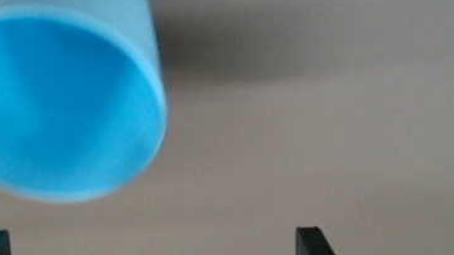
offset fingertips→the cup, gripper frame, all three axes
Report lengths in metres.
0.048 to the left, 0.035 up, 0.045 forward
